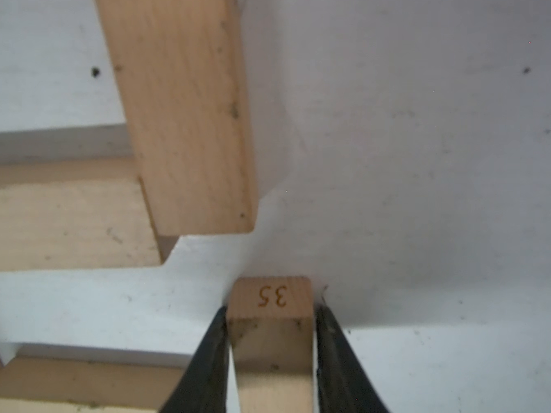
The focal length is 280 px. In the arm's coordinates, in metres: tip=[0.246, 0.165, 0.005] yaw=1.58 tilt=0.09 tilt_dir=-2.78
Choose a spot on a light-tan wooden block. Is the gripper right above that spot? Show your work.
Light-tan wooden block: at (272, 303)
Spot straight below the gripper: (271, 324)
Error right in the image ≈ 0.000 m
Error up in the image ≈ 0.019 m
Image right, in the arm's axes = (cos(yaw), sin(yaw)) = (cos(1.58), sin(1.58)) = (-0.009, 1.000)
Image up, in the arm's axes = (-sin(yaw), cos(yaw)) = (-1.000, -0.009)
Move = error right * image right + error up * image up = 0.000 * (-0.009, 1.000) + 0.019 * (-1.000, -0.009) = (-0.019, 0.000) m
Goal = tip + move = (0.246, 0.165) + (-0.019, 0.000) = (0.227, 0.165) m
Length of the move = sqrt((-0.019)^2 + 0.000^2) = 0.019 m
Lined up (within 0.02 m)? 0.019 < 0.02, so yes
